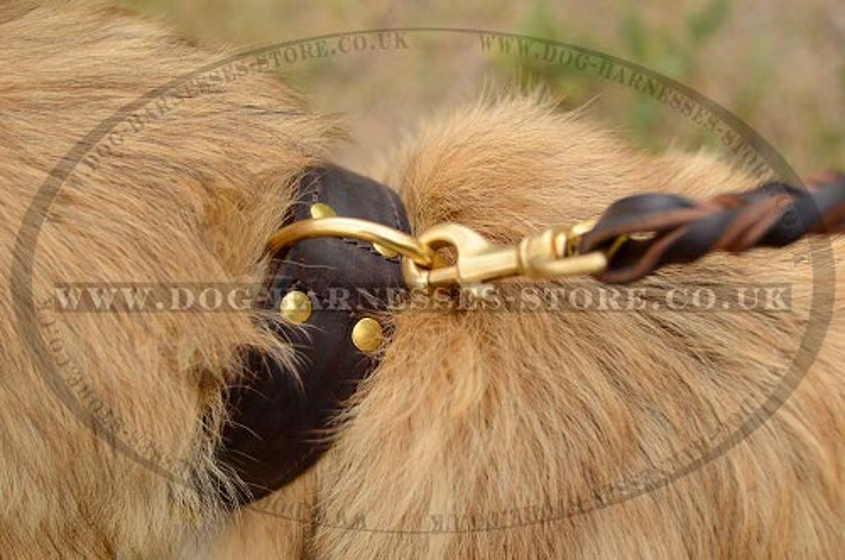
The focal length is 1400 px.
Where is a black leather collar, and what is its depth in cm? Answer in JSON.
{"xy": [320, 342], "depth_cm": 49.2}
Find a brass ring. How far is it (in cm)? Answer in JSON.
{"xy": [354, 232], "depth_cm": 48.3}
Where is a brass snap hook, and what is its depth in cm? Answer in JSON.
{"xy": [502, 258], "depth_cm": 46.2}
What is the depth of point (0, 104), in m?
0.474
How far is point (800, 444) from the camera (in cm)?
49.8
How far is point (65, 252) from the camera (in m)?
0.467
